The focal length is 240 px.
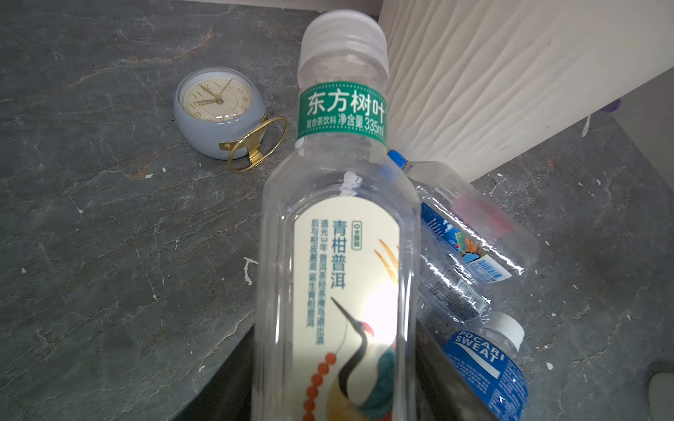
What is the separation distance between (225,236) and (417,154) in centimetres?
22.1

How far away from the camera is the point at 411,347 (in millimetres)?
75

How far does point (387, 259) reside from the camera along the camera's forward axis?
0.237ft

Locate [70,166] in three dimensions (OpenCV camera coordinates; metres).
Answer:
(-0.256, -0.029, 0.226)

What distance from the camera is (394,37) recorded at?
0.724 feet

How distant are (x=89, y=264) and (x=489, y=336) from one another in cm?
34.5

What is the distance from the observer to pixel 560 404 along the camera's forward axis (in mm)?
243

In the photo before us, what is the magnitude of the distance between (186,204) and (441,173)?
0.876ft

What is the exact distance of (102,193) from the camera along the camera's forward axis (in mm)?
223

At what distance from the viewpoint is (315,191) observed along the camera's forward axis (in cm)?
7.4

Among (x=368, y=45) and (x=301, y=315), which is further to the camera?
(x=368, y=45)

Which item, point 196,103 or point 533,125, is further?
point 196,103

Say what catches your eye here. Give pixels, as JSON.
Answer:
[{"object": "clear tea bottle", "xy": [335, 255]}]

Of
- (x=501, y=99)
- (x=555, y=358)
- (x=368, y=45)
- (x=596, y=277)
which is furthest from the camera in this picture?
(x=596, y=277)

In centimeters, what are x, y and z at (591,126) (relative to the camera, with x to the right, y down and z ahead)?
(50.3, -13.3, 46.6)

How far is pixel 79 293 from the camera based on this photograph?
19.1 centimetres

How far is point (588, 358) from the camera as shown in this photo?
0.271 metres

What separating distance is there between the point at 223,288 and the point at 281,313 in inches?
6.91
